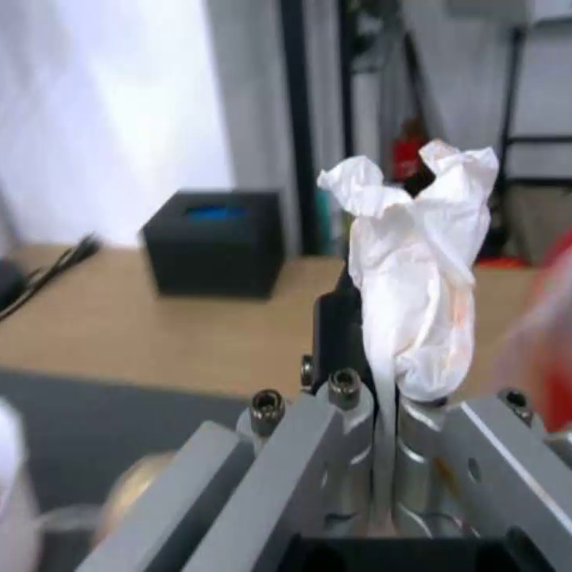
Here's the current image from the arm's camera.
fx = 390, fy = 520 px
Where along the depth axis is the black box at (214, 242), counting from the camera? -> 58.7 cm.
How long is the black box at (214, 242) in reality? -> 22.3 cm.
